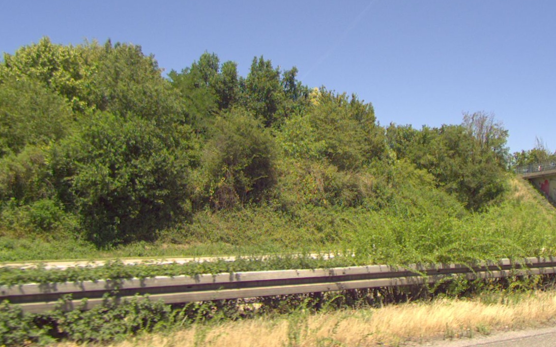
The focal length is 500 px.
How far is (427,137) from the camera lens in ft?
204

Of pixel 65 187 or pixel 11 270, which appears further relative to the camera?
pixel 65 187

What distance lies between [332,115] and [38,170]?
2201 centimetres

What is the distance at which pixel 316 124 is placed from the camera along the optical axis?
4095cm

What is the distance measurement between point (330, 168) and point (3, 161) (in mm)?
19741

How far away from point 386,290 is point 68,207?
21.6m

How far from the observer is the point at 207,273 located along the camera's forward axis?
5.79m

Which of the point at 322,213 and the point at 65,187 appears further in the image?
the point at 322,213

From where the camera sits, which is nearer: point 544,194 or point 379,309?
point 379,309

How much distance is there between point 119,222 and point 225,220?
626 cm

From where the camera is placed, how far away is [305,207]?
33016 mm

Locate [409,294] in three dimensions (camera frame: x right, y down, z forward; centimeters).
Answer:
(201, 178, 750)

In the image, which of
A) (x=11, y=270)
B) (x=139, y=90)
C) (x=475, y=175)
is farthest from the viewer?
(x=475, y=175)

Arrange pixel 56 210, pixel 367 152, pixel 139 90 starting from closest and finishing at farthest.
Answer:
pixel 56 210
pixel 139 90
pixel 367 152

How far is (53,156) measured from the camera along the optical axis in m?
25.2

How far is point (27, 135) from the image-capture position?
27.7 metres

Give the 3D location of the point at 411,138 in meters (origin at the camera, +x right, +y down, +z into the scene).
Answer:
(19.31, -4.82, 72.11)

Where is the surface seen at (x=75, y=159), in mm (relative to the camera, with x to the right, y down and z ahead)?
(-9797, -624, 24627)

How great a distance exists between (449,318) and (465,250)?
145 centimetres

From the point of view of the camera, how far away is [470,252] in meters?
7.55

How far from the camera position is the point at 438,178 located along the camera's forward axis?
5551 centimetres

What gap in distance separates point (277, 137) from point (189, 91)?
8455 millimetres

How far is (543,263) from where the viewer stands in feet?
29.0
